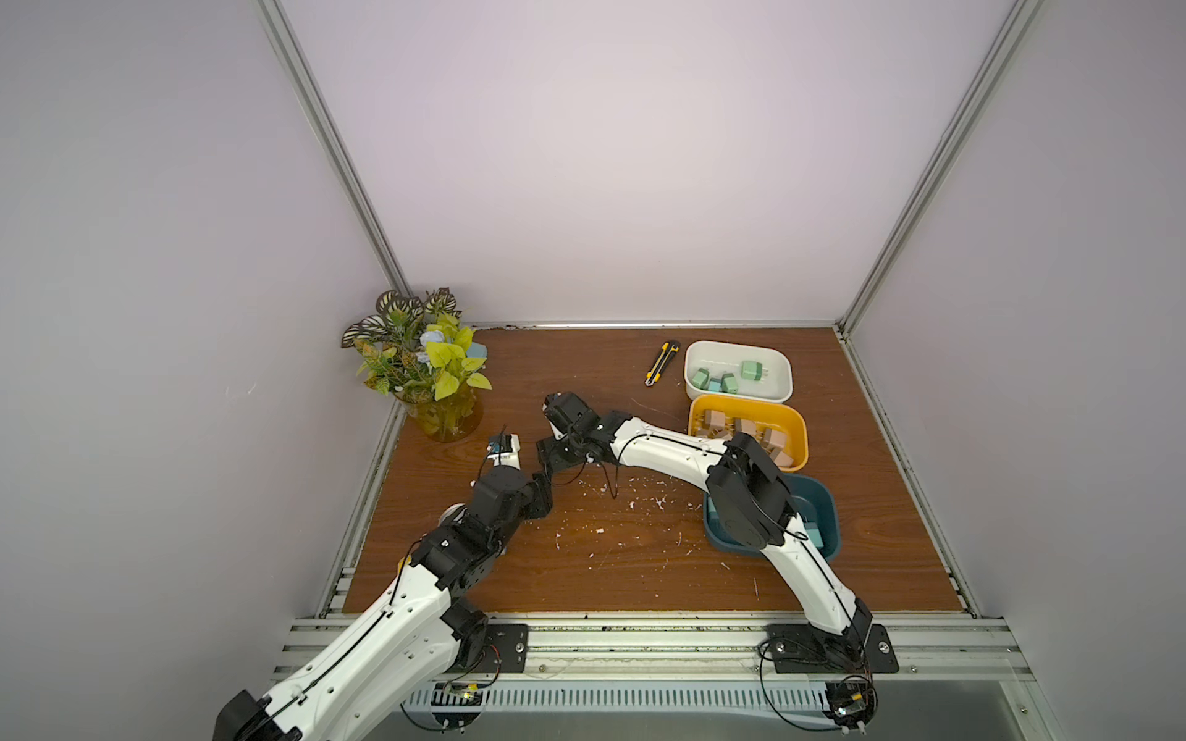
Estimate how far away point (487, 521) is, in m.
0.59
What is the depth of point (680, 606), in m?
0.79
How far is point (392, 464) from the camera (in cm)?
99.3
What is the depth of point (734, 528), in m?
0.57
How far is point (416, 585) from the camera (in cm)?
52.8
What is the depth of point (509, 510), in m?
0.61
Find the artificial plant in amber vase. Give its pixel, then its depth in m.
(432, 360), 0.819 m
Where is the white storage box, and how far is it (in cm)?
(732, 370), 111.1 cm
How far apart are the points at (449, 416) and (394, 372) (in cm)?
16.6
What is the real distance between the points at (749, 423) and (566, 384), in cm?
44.2
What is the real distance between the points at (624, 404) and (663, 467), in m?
0.45
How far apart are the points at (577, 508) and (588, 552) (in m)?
0.09
